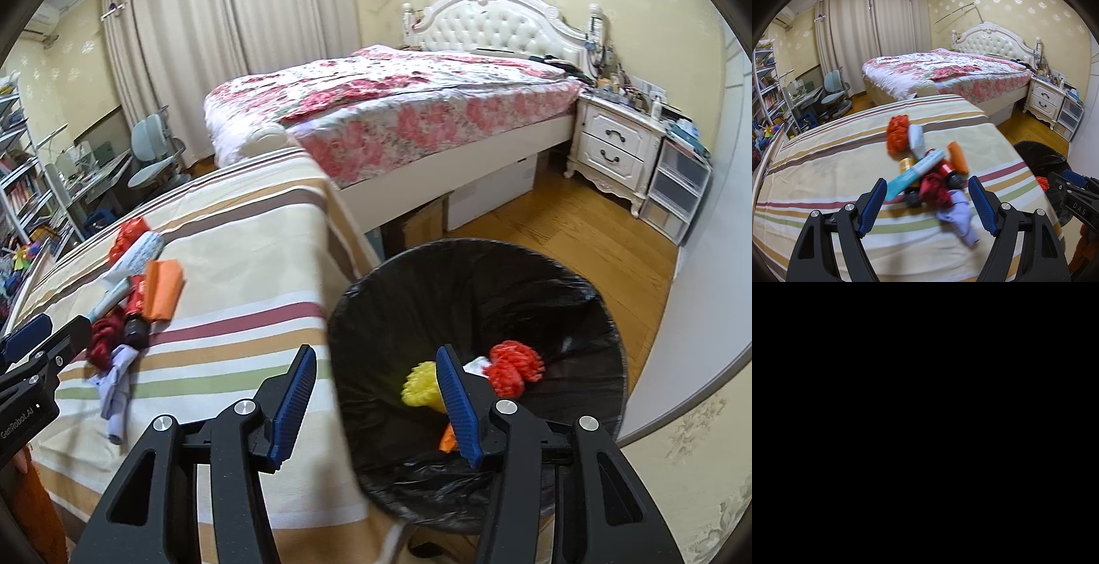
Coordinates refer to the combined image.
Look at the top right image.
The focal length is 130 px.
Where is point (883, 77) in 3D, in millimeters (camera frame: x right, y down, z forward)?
(-318, -491, 837)

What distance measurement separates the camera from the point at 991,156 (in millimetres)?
208

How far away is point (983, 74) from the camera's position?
2.455ft

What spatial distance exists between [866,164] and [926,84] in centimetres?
41.8

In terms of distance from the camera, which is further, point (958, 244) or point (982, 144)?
point (982, 144)

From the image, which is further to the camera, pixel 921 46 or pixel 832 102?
pixel 921 46

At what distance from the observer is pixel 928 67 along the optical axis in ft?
2.438

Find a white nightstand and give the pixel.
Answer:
(1045, 102)

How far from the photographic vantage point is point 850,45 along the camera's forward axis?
1.638 m

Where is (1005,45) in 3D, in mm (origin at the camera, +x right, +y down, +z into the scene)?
(1251, -1617, 1395)

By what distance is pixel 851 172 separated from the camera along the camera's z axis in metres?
0.204

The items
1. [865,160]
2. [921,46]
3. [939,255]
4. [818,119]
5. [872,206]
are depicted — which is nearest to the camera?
[872,206]

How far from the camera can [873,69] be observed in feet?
3.692

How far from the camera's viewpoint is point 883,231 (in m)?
0.131

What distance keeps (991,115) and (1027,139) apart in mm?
502

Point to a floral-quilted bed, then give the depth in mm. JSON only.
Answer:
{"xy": [947, 71], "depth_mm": 657}

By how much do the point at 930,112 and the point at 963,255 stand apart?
0.999 ft

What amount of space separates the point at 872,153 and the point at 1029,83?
6.275 feet

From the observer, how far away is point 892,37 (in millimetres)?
1993
